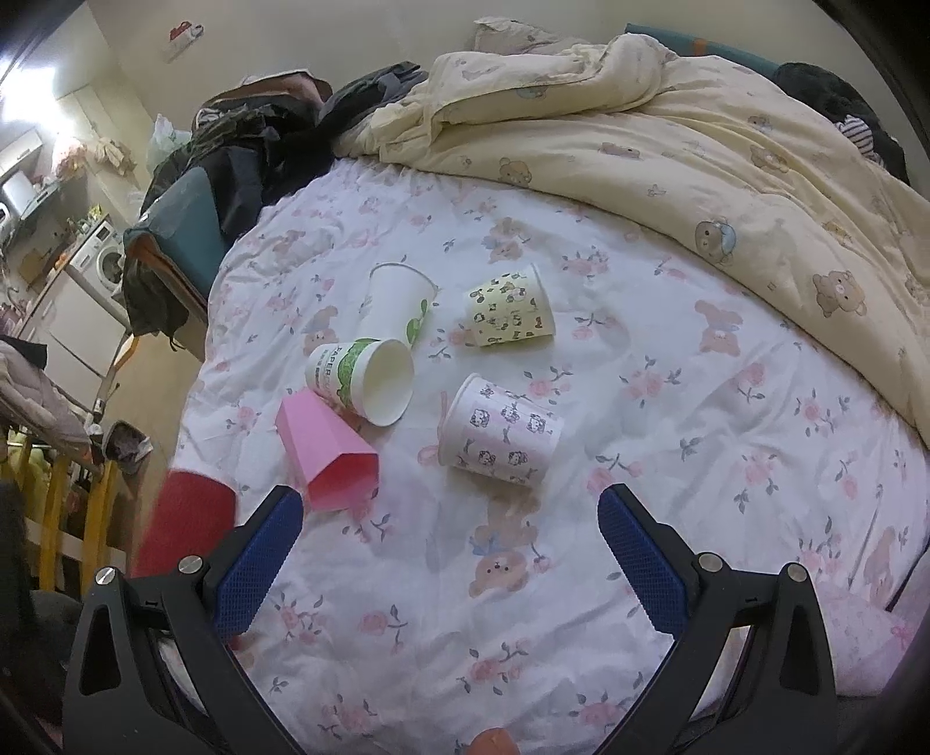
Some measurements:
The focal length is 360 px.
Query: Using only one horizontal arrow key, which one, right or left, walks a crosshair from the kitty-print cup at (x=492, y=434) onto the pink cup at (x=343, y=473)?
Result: Left
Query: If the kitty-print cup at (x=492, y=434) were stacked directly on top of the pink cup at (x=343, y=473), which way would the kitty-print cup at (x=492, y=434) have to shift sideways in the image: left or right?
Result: Left
